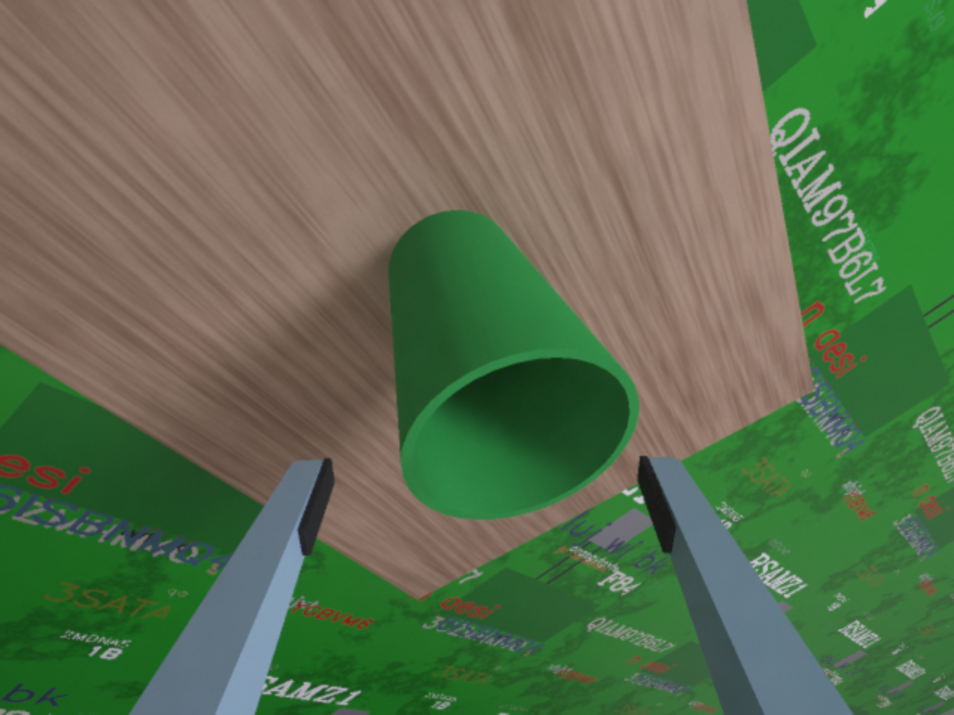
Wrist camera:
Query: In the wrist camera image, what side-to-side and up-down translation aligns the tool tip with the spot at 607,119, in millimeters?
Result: Right 43 mm, up 58 mm
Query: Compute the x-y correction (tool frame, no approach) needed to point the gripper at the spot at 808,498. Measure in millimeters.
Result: Right 237 mm, down 212 mm
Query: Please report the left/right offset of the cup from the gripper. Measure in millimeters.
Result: Right 10 mm
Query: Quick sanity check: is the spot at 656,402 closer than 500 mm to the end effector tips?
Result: Yep
